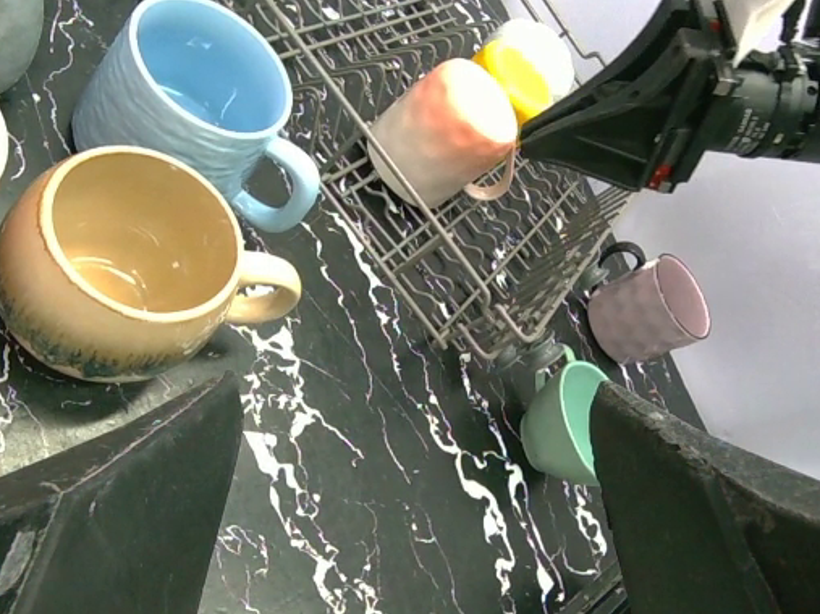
Q: Determine the axial distance between the fingertips and the green cup at (555, 422).
A: 0.153 m
Q: Determine the axial distance between the fingertips and the tan cup at (120, 269).
A: 0.147 m
Q: What's the left-right separation from the fingertips to the tan cup at (120, 269)?
A: left: 0.156 m
